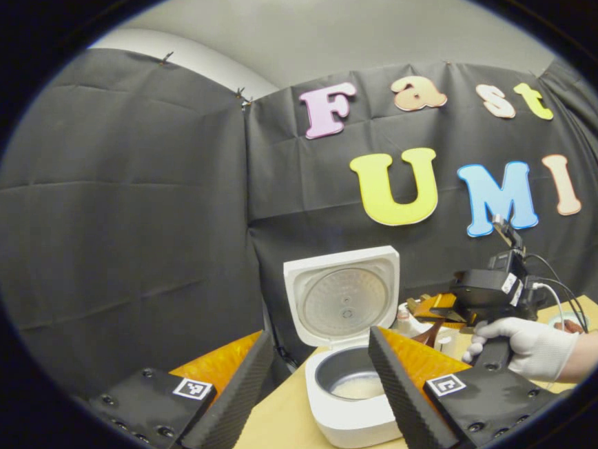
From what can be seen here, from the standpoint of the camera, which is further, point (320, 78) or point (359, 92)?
point (320, 78)

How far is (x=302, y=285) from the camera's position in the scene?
0.427 meters

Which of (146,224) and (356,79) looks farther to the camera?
(356,79)

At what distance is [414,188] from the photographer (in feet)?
2.542

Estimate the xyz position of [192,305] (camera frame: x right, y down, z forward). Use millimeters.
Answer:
(-399, 332, 694)

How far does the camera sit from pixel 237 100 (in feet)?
3.585

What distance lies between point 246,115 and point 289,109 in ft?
0.924

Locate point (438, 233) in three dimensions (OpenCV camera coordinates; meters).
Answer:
(0.537, 0.035, 0.729)

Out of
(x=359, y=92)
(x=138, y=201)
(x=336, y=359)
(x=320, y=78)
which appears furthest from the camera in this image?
(x=320, y=78)

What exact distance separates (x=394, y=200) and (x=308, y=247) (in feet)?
1.392

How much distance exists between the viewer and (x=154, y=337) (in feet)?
1.734

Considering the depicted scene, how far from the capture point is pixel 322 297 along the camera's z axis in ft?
1.470

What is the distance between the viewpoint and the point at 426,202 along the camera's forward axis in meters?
0.740

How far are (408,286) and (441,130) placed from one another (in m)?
0.772

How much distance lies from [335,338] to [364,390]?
0.584ft

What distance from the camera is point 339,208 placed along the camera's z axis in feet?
2.935

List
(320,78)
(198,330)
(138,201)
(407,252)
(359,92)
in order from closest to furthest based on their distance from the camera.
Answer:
(138,201)
(198,330)
(407,252)
(359,92)
(320,78)

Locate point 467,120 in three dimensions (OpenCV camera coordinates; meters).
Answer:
(0.716, -0.533, 0.646)

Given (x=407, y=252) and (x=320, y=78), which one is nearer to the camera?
(x=407, y=252)

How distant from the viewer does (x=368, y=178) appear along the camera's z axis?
84.6 centimetres

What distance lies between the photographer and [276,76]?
2225mm

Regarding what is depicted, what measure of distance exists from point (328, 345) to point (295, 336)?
0.647 metres

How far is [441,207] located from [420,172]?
179 mm
